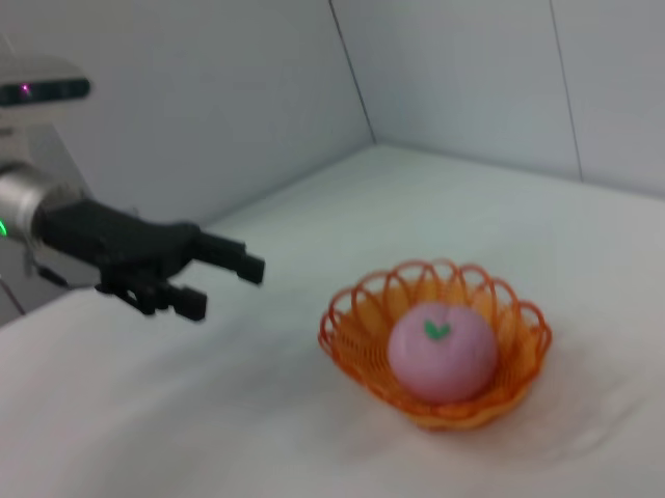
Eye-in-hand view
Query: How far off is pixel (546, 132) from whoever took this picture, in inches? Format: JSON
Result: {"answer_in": 24.7}
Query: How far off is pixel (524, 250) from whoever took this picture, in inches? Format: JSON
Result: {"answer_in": 21.1}
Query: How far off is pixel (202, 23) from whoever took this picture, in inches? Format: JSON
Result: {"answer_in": 31.6}
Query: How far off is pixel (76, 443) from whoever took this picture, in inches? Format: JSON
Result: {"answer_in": 20.0}
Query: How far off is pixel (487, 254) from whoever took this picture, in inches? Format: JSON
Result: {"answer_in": 21.7}
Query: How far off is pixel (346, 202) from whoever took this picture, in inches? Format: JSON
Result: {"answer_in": 30.4}
